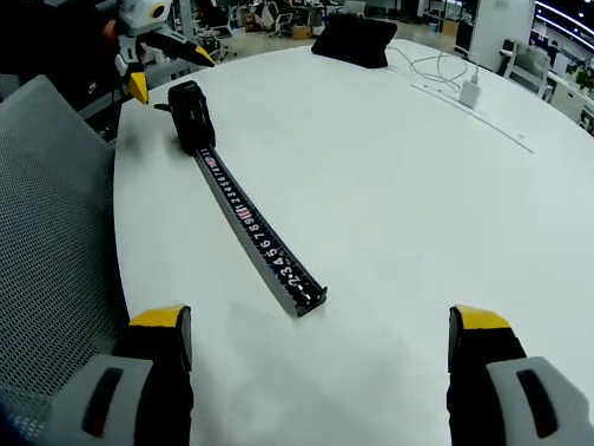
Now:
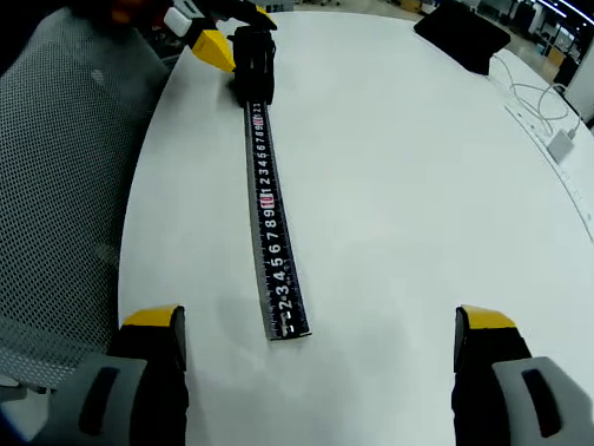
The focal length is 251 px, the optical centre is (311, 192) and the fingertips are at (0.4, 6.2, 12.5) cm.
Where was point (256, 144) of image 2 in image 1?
[216, 177]
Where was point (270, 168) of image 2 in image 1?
[236, 190]
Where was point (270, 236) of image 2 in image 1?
[258, 236]
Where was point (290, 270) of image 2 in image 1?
[286, 253]
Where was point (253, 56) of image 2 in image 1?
[191, 106]
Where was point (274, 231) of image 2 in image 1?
[259, 232]
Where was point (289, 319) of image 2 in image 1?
[302, 290]
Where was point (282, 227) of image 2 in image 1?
[264, 226]
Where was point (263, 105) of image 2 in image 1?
[209, 148]
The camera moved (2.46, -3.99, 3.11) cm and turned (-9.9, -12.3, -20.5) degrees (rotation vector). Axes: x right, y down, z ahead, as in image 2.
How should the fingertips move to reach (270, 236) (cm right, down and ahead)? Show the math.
In image 1: (258, 236)
Lens distortion: small
Corrected for the turn = (258, 236) rotated by (9.9, 12.3, 20.5) degrees = (308, 181)
Shift in y = 181 − 236 = -55 px
Pixels from centre = 181 − 192 = -11 px
Depth = (focal length × move down − pixels from centre × move ahead) / shift = (251 × (-3.99) − (-11) × 3.11) / (-55) = (-1001.49 − (-34.21)) / (-55) = -967.28 / (-55) = 17.6 cm
Right of the camera ≈ -3.0 cm
Down from the camera ≈ 3.2 cm
Offset = (right, down, depth) − fingertips = (-3.0, 3.2, 17.6) − (0.4, 6.2, 12.5) = (-3.4, -3.0, 5.1) cm
Between the fingers? no
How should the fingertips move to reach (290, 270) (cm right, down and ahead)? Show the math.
In image 1: (286, 253)
Lens distortion: small
Corrected for the turn = (286, 253) rotated by (9.9, 12.3, 20.5) degrees = (327, 206)
Shift in y = 206 − 270 = -64 px
Pixels from centre = 206 − 192 = 14 px
Depth = (focal length × move down − pixels from centre × move ahead) / shift = (251 × (-3.99) − 14 × 3.11) / (-64) = (-1001.49 − 43.54) / (-64) = -1045.03 / (-64) = 16.3 cm
Right of the camera ≈ -1.4 cm
Down from the camera ≈ 5.3 cm
Offset = (right, down, depth) − fingertips = (-1.4, 5.3, 16.3) − (0.4, 6.2, 12.5) = (-1.8, -0.9, 3.8) cm
Between the fingers? no
